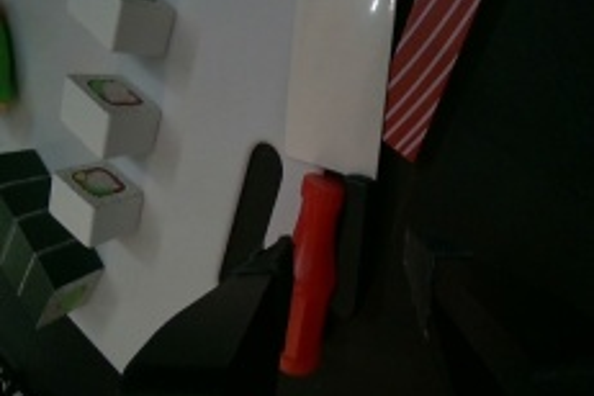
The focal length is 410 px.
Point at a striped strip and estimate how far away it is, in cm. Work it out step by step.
Location: (443, 34)
Opposite edges: (408, 24), (460, 45)
Size in the image = √((460 - 408)² + (45 - 24)²) = 56 px
True size ≈ 2.2 cm
Distance from the camera = focal length × true size / size in the image = 410 × 2.2 / 56 = 16.1 cm
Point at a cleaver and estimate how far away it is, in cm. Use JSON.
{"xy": [330, 183], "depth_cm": 18.8}
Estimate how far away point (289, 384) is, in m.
0.233
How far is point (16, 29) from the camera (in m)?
0.278
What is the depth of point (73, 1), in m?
0.201
